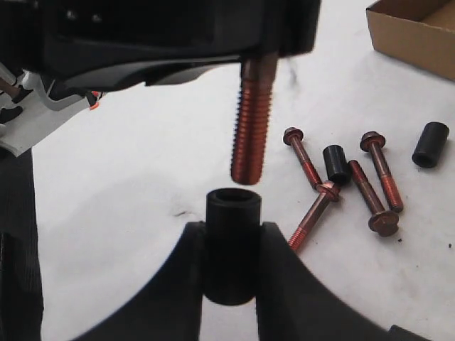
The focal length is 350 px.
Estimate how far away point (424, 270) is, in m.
0.222
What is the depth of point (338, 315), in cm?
7.1
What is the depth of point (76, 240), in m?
0.391
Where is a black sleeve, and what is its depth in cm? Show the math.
Location: (233, 212)
Edge pixels: (229, 305), (234, 188)
Size in the image = √((234 − 229)² + (305 − 188)²) = 117 px
Actual size ≈ 3.8 cm
Depth = focal length × actual size / size in the image = 350 × 3.8 / 117 = 11.4 cm
